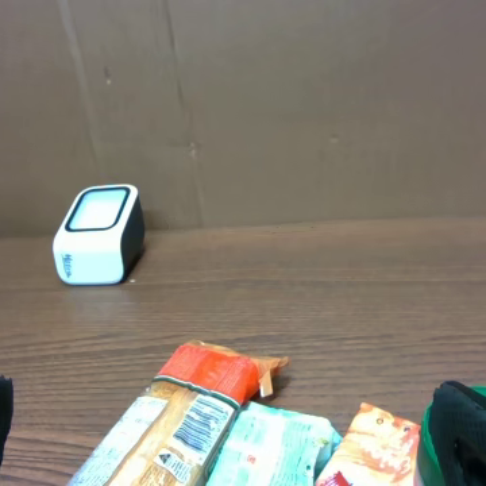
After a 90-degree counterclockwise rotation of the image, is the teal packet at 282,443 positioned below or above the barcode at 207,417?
Above

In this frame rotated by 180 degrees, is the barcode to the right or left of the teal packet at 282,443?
Right

